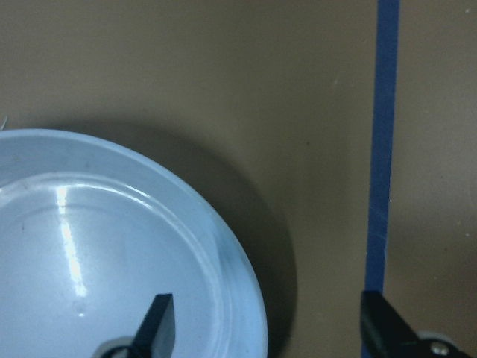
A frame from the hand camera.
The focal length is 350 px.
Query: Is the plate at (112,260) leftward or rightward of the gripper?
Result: left
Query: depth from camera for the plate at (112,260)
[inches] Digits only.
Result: 7.1
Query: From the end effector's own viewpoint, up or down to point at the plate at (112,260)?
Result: up
